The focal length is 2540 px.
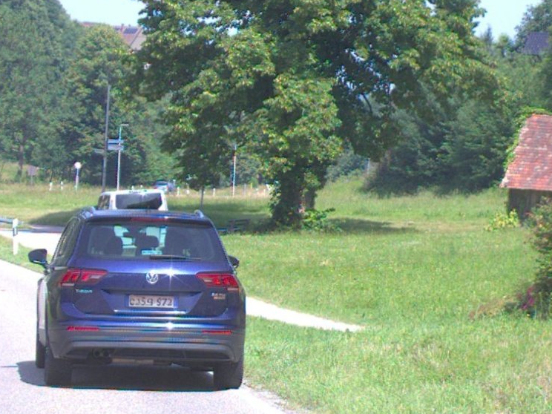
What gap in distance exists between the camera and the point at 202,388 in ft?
77.0

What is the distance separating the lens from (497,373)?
64.3ft

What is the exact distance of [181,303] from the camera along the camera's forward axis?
72.5ft

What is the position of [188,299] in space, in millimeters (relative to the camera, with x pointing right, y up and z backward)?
(-755, -793, -21962)

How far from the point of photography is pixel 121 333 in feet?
71.4

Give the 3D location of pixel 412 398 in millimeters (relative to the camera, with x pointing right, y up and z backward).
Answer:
(1042, -1455, -19373)

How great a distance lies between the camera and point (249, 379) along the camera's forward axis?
73.2ft

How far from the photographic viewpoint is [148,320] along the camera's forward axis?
71.9ft

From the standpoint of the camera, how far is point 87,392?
22.3 meters

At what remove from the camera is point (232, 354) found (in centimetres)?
2196

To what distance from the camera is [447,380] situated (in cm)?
2051

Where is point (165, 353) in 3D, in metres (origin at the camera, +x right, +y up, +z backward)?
(-0.96, -1.26, -21.92)
